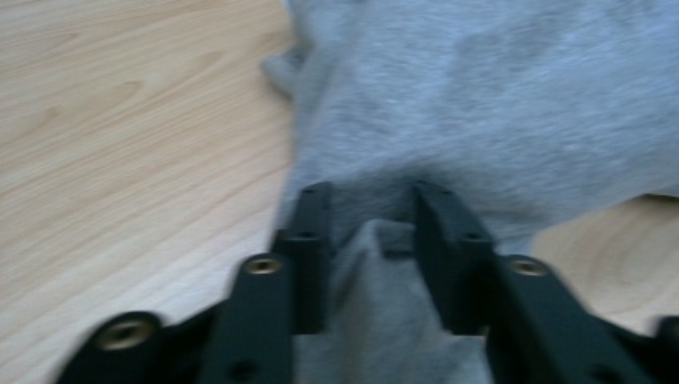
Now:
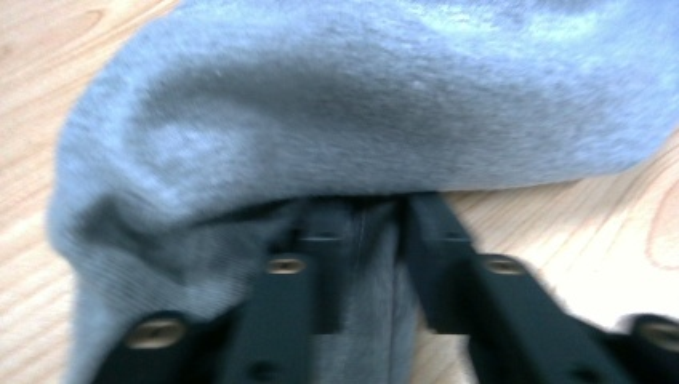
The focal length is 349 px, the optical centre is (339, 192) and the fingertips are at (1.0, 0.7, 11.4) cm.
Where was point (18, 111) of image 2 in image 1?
[64, 168]
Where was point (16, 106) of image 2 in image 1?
[63, 164]
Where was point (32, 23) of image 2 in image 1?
[75, 90]
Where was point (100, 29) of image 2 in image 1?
[138, 98]
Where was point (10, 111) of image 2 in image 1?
[57, 168]
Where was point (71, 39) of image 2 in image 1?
[112, 106]
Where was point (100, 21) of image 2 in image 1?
[137, 91]
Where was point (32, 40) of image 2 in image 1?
[77, 106]
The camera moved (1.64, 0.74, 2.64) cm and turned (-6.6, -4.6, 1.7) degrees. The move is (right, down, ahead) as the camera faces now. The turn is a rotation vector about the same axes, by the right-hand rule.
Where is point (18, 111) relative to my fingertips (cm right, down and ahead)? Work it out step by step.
In image 1: (64, 168)
Lens distortion: small
Corrected for the turn = (64, 168) rotated by (6.6, 4.6, -1.7) degrees = (103, 137)
Shift in x = 103 - 18 = 85 px
Pixels from centre = 103 - 339 = -236 px
Depth = (focal length * move right - pixels from centre * move ahead) / shift = (349 * 1.64 - (-236) * 2.64) / 85 = (572.36 - (-623.04)) / 85 = 1195.4 / 85 = 14.1 cm
Right of the camera = (x - centre x) * depth / focal length = (18 - 339) * 14.1 / 349 = -13.0 cm
Down from the camera = (y - centre y) * depth / focal length = (111 - 192) * 14.1 / 349 = -3.3 cm
From the fingertips = (right, down, depth) - fingertips = (-13.0, -3.3, 14.1) - (1.0, 0.7, 11.4) = (-14.0, -4.0, 2.7) cm
Between the fingers? no
